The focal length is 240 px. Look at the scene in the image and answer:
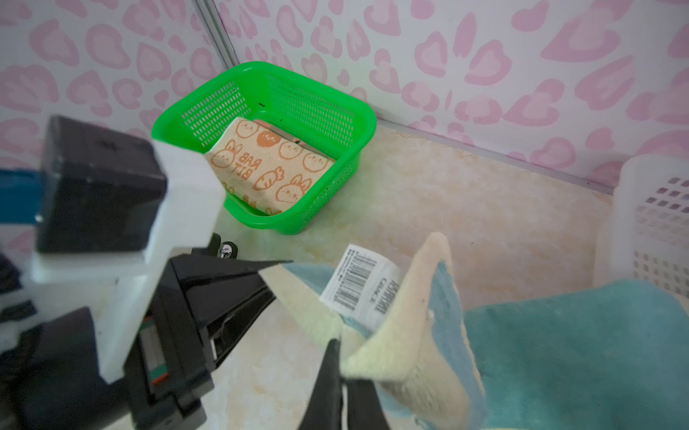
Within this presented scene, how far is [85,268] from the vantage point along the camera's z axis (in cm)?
7.2

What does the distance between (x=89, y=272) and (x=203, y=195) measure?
1.50 inches

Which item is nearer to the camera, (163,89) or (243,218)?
(243,218)

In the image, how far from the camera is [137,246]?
0.081 metres

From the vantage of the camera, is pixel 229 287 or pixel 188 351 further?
pixel 229 287

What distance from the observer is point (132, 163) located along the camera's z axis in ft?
0.241

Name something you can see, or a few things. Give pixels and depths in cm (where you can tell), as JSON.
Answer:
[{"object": "folded beige towel", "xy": [268, 167], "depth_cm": 43.6}, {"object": "barcode label", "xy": [359, 287]}]

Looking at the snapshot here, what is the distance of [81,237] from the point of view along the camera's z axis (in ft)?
0.228

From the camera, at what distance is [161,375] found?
10.1cm

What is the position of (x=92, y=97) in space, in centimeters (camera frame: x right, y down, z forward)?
(-51.3, -22.8, 49.3)

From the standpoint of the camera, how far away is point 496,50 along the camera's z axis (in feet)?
1.150

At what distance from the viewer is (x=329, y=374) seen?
74 millimetres

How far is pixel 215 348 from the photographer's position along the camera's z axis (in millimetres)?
156

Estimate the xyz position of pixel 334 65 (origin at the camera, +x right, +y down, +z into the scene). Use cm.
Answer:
(-1.7, -30.3, 51.7)

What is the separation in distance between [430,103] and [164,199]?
19.19 inches

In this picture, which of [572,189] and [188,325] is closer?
[188,325]

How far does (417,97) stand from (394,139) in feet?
0.280

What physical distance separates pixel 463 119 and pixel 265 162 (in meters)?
0.373
